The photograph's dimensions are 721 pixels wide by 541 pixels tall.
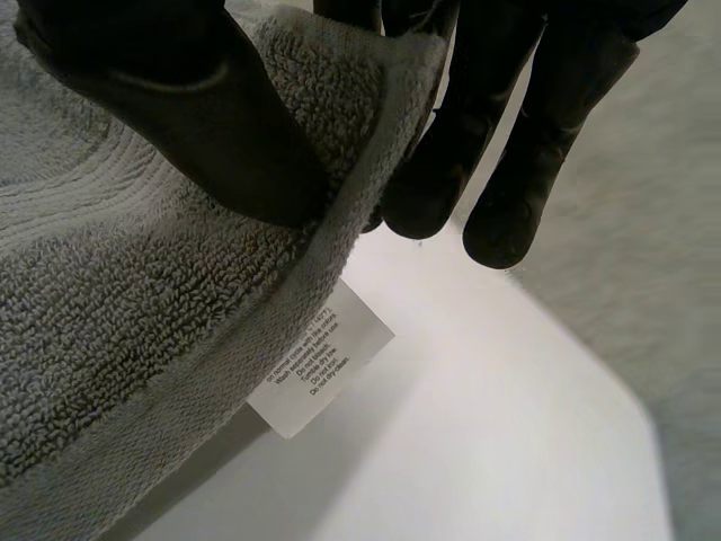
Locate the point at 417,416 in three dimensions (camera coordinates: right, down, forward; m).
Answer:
(0.039, 0.095, 0.281)

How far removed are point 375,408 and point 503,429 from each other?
0.391ft

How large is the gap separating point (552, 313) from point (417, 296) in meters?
0.26

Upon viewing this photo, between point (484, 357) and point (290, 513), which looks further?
point (484, 357)

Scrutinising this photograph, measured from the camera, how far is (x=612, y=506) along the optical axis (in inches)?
13.44

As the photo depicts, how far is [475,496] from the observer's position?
10.33 inches

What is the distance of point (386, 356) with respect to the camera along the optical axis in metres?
0.31

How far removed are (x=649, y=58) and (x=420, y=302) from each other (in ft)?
1.16

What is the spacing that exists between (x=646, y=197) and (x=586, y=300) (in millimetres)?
136

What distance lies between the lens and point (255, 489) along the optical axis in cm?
19.1

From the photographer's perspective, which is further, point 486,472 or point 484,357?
point 484,357

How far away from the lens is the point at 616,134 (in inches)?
19.07

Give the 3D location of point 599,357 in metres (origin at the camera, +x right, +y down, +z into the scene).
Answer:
(0.305, 0.114, 0.552)

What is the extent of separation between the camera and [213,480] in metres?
0.18

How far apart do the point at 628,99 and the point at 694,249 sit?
0.18m

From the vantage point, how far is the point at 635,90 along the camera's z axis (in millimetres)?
466

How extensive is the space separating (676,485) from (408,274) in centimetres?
45.7

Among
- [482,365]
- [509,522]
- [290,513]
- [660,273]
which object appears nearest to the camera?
[290,513]

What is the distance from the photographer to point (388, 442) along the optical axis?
25.3 centimetres

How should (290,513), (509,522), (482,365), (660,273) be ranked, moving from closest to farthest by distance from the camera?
(290,513)
(509,522)
(482,365)
(660,273)

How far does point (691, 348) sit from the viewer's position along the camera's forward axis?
0.50 m

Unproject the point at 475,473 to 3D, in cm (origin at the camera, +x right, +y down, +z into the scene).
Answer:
(7.5, 13.0, 27.6)

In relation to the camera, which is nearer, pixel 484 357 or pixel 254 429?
pixel 254 429
